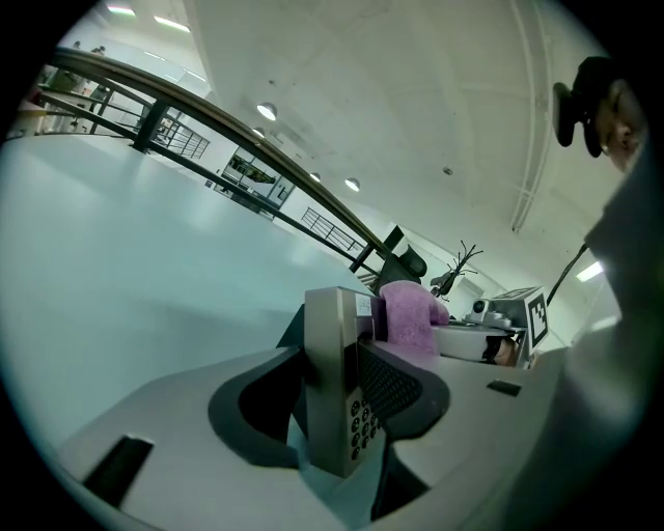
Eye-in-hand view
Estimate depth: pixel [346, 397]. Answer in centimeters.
9.4
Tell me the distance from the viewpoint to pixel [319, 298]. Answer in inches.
4.2
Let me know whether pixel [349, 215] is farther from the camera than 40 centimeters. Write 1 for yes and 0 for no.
1
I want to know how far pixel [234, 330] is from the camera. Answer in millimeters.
141
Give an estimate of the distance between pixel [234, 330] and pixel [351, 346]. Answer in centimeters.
12.2
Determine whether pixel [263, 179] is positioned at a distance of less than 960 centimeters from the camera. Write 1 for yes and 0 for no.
1
